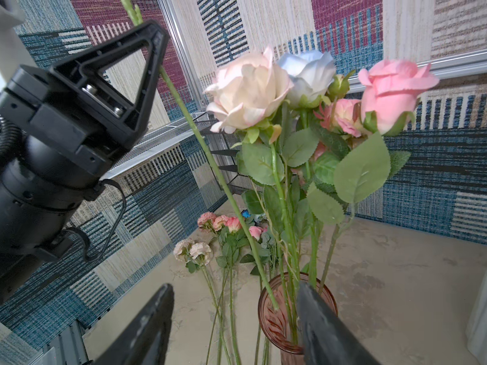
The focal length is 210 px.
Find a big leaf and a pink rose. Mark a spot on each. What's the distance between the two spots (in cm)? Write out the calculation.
Big leaf: pixel (361, 172), depth ≈ 19.6 cm
Pink rose: pixel (394, 80), depth ≈ 16.3 cm
Offset across the image ≈ 6.8 cm
Depth offset = 19.6 - 16.3 = 3.3 cm
Distance = sqrt(offset across the image^2 + depth offset^2) = sqrt(6.8^2 + 3.3^2) = 7.6 cm
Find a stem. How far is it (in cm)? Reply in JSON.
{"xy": [233, 333], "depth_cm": 47.2}
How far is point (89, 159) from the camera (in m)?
0.153
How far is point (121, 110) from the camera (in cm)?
16.6
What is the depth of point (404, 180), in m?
0.532
